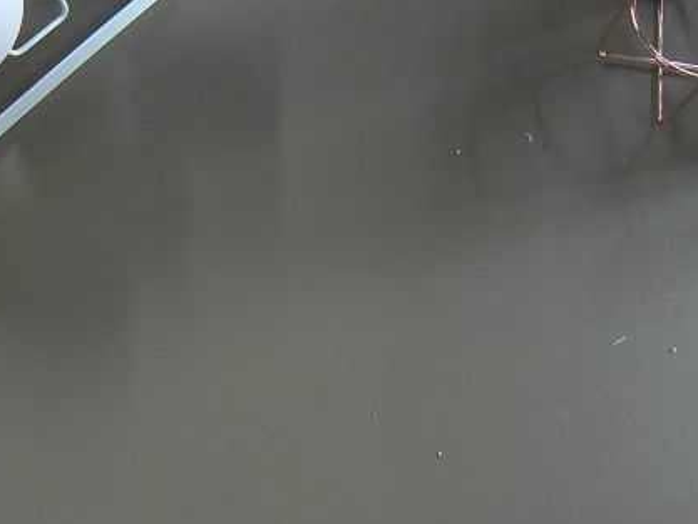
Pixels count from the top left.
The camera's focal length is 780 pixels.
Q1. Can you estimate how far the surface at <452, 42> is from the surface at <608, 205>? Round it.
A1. 0.14 m

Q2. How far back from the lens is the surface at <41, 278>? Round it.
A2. 0.45 m

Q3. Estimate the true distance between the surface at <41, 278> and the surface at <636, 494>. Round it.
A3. 0.36 m

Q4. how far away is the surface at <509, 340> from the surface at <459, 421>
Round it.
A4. 0.06 m

